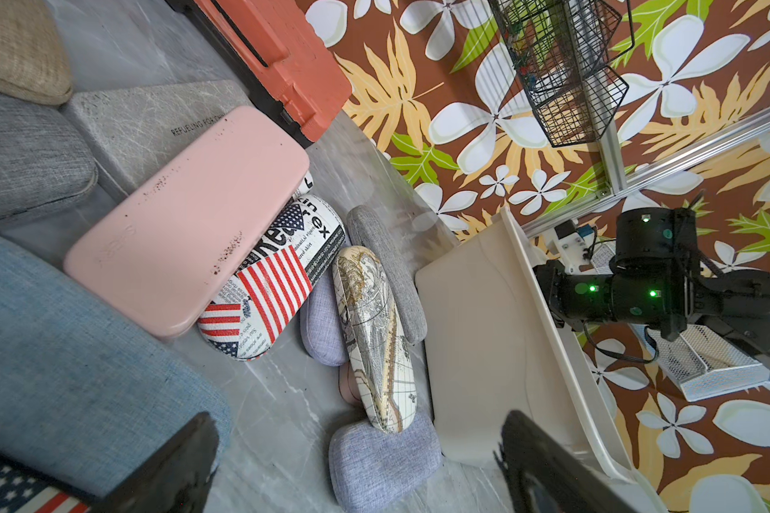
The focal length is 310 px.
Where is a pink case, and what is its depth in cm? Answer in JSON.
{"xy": [155, 259], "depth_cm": 17.0}
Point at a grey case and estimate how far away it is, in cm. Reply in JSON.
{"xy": [137, 125], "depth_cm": 20.6}
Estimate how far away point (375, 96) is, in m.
0.610
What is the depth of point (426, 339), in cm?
45.6
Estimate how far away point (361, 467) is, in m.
0.237
